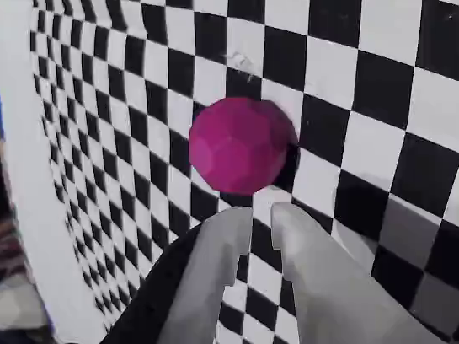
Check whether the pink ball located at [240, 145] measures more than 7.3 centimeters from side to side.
No
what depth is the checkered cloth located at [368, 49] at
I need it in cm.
About 13.1 centimeters
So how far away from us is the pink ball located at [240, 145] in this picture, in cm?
About 14.5 centimeters
